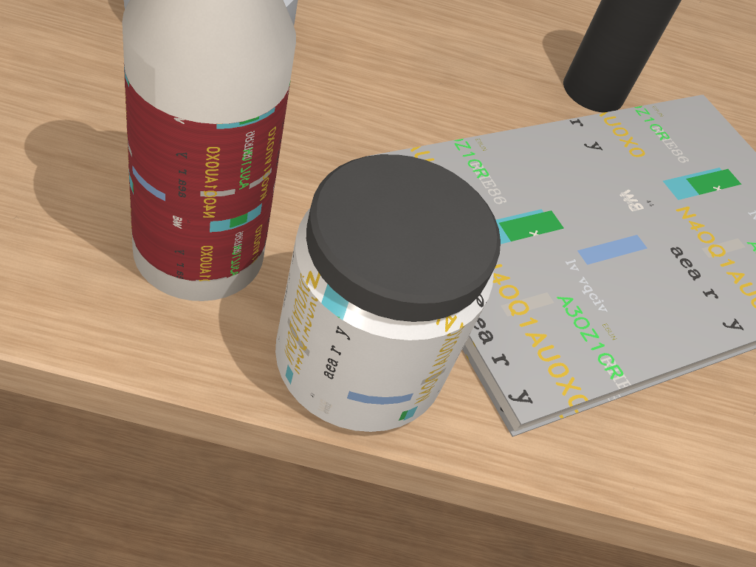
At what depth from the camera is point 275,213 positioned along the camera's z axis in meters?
0.416

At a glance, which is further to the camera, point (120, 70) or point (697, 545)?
point (120, 70)

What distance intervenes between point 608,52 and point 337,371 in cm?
28.5

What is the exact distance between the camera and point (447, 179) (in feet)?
1.037

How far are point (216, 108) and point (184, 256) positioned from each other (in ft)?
0.275

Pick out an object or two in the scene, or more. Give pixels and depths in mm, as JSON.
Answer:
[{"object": "jar", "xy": [384, 290], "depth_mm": 279}]

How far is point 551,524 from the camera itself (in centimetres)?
37.1

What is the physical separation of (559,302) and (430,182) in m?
0.122

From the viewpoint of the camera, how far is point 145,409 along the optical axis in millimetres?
353

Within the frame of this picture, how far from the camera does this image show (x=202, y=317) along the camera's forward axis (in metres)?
0.371

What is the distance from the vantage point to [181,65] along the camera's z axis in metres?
0.276

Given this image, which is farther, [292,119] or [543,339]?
[292,119]

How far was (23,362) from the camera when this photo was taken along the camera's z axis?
13.47 inches

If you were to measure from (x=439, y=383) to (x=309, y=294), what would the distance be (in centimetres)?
7.4

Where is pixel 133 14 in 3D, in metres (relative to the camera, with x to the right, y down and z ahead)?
(-0.082, -0.091, 0.281)

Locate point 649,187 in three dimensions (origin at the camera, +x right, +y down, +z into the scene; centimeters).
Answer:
(15.2, -5.4, 46.8)

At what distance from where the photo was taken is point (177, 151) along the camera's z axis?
304 mm

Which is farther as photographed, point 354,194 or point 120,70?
point 120,70
